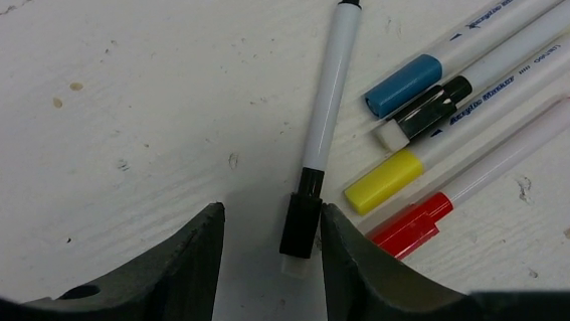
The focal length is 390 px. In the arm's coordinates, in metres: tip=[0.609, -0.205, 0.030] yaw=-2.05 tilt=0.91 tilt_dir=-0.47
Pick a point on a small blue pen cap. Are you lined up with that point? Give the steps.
Small blue pen cap: pixel (424, 71)
Spot straight below the gripper: (279, 208)
Error right in the picture ≈ 0.057 m
Error up in the picture ≈ 0.053 m
Picture right, in the arm's axes = (cos(yaw), sin(yaw)) = (cos(-2.05), sin(-2.05)) = (-0.461, -0.887)
Picture up, in the arm's axes = (-sin(yaw), cos(yaw)) = (0.887, -0.461)
Move = error right × picture right + error up × picture up = 0.057 × (-0.461, -0.887) + 0.053 × (0.887, -0.461) = (0.021, -0.075) m
New position = tip + move = (0.609, -0.205) + (0.021, -0.075) = (0.630, -0.280) m
Distance to move = √(0.021² + (-0.075)²) = 0.078 m
Lined up (within 0.02 m)? 0.078 ≥ 0.02, so no
